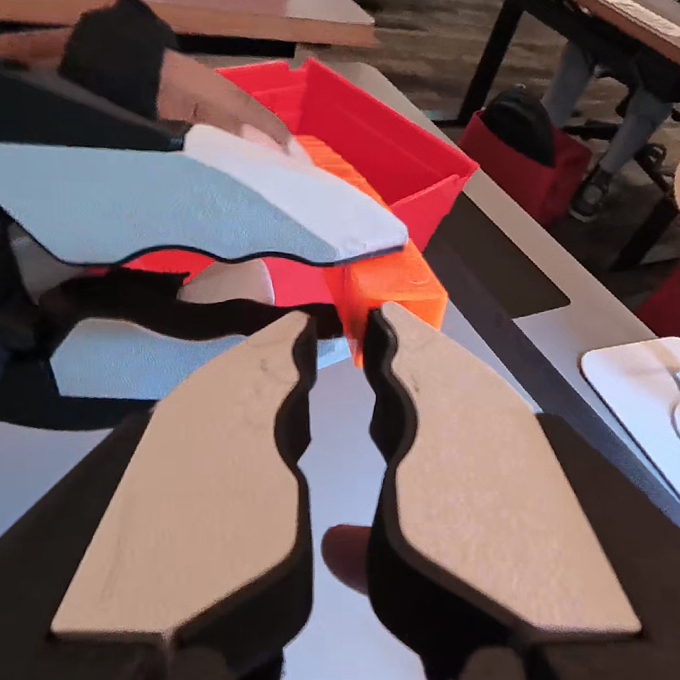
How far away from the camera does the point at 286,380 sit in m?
0.103

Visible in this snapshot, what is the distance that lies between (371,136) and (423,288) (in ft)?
1.513

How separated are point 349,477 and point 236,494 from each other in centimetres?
30.3

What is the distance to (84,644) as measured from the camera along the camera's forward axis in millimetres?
62

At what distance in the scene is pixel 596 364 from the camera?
0.511m

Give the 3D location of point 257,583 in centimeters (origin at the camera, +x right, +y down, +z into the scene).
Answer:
(-1.0, 2.9, 6.7)

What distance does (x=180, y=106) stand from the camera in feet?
0.458

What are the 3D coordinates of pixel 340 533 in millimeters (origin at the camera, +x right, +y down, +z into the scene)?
(0, 85, 246)

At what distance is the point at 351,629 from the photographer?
0.306m

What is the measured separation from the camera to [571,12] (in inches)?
73.06

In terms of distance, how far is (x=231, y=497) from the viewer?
0.259 ft

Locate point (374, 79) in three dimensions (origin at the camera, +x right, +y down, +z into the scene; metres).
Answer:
(0.051, -0.380, 0.850)

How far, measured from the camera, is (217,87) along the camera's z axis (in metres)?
0.153

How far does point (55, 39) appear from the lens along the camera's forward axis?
14.5 cm

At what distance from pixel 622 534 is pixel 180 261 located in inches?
14.91
